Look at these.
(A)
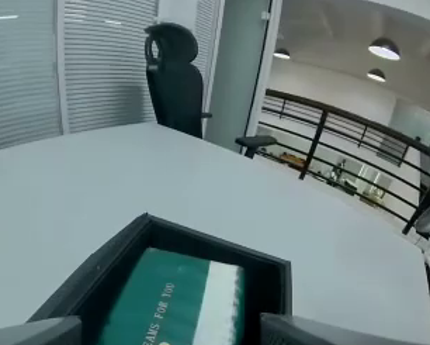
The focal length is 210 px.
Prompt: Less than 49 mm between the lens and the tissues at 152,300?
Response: nope

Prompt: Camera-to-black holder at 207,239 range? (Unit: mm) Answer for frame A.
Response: 160

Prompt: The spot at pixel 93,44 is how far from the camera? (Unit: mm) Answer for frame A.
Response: 836

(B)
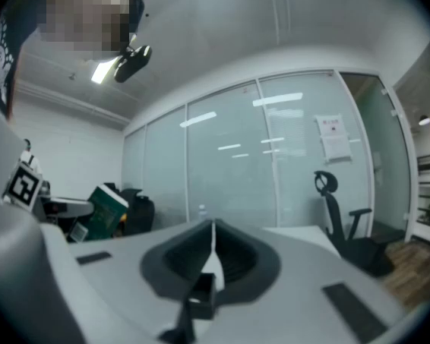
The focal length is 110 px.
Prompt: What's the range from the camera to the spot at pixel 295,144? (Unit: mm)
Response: 979

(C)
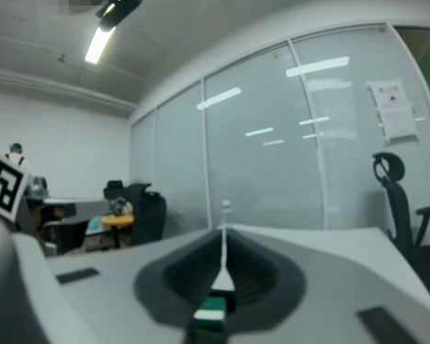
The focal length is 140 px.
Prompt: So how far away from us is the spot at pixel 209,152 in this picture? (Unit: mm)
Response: 1500

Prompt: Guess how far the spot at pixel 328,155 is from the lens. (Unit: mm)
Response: 835

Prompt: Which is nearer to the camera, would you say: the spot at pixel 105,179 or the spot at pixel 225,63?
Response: spot at pixel 225,63

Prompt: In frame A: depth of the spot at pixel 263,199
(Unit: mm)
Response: 444

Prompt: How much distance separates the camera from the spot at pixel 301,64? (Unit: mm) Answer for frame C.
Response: 895

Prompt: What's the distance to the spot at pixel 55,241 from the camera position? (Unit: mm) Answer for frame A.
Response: 220

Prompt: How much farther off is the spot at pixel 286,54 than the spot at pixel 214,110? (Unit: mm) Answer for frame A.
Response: 2436

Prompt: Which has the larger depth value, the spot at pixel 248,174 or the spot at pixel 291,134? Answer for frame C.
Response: spot at pixel 248,174

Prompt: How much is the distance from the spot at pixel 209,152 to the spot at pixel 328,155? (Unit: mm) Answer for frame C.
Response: 1115

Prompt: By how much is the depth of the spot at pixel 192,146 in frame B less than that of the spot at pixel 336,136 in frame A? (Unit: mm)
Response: 965

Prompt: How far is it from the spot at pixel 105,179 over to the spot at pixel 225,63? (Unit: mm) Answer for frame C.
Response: 3078

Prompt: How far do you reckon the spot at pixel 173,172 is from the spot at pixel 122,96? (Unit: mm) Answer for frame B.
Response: 2736

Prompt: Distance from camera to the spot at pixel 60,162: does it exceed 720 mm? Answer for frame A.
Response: nope

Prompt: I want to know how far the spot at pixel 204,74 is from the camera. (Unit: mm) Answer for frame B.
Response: 1518

